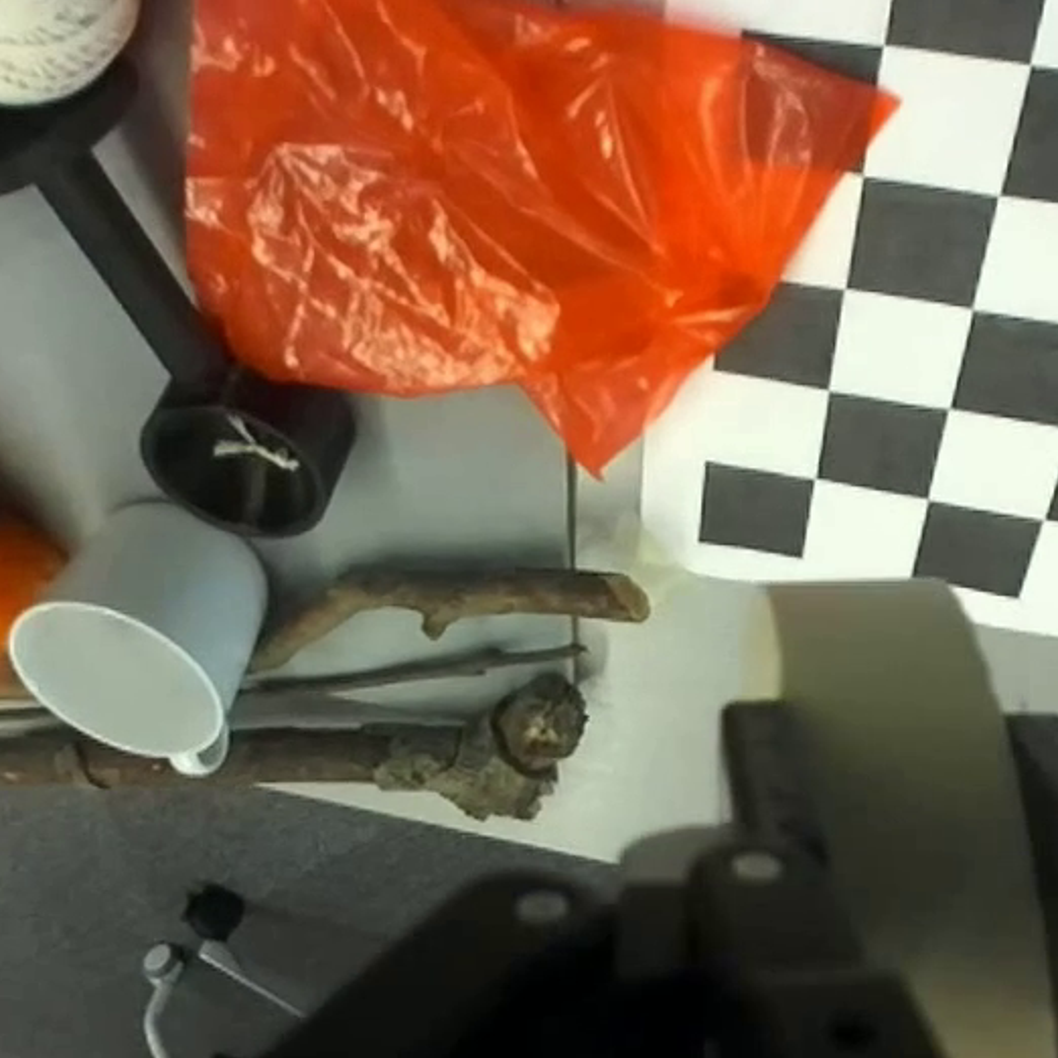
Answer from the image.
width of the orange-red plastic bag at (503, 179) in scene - 18.3cm
